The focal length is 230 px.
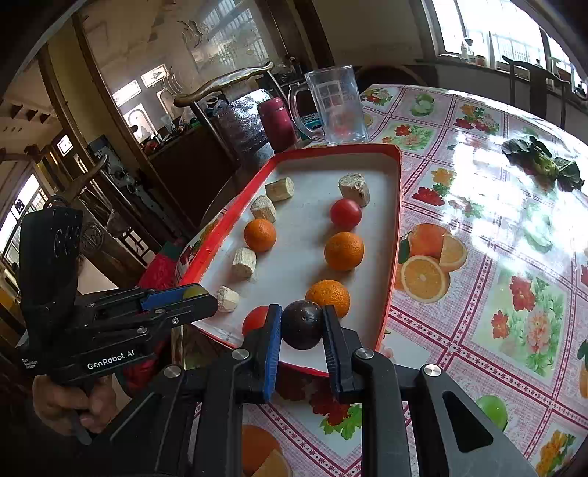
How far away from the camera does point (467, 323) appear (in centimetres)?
13.6

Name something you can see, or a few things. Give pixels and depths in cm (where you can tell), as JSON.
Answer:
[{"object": "red-rimmed white tray", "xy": [395, 206]}, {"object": "dark red flask", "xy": [276, 123], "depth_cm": 47.9}, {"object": "dark purple fruit", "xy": [302, 324], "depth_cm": 11.0}, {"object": "orange", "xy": [328, 296], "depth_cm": 16.1}, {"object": "clear glass mug", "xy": [336, 110]}]

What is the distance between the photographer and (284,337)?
11.4 cm

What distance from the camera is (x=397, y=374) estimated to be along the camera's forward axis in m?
0.07

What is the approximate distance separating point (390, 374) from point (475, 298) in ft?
0.47

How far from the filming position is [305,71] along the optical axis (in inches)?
48.40

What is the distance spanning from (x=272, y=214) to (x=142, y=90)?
506.1 cm

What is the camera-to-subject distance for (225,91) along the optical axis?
2.025 ft

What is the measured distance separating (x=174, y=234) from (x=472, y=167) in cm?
134.4

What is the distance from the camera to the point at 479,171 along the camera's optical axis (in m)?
0.23

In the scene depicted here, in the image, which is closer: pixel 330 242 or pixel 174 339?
pixel 330 242

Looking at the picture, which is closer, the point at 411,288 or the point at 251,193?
the point at 411,288

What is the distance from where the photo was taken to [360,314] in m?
0.17

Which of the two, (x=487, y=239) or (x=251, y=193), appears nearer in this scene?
(x=487, y=239)

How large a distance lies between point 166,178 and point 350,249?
3.863 ft

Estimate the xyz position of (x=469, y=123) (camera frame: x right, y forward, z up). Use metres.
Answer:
(0.325, 0.288, 0.247)

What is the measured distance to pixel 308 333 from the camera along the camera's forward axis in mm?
110

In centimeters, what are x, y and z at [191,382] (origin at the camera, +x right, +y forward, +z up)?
(-3.9, 6.5, -4.7)
